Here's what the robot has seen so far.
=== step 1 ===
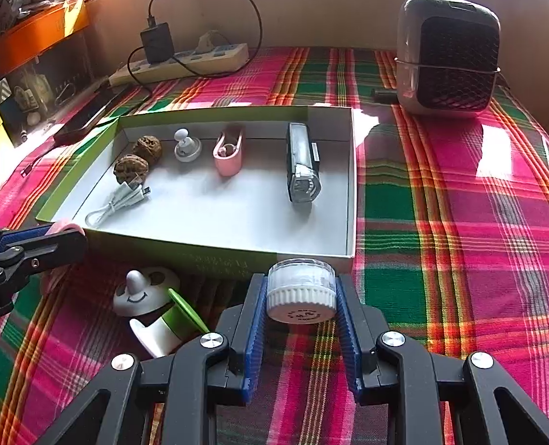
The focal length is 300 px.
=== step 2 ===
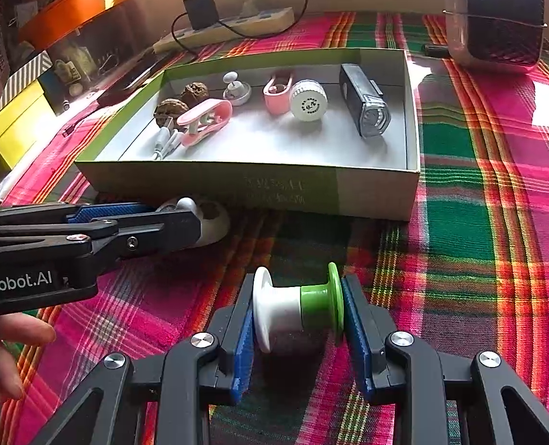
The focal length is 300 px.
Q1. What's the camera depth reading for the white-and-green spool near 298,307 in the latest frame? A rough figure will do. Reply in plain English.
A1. Roughly 4 inches from the viewpoint.

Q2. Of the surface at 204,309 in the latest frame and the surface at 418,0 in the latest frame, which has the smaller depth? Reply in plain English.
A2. The surface at 204,309 in the latest frame is closer.

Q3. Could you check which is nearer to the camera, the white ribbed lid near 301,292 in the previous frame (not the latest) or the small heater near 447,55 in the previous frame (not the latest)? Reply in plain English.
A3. The nearer one is the white ribbed lid.

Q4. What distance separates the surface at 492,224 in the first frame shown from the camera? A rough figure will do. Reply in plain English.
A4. About 7 inches from the camera.

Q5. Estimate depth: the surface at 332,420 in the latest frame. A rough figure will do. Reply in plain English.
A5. The depth is 4 inches.

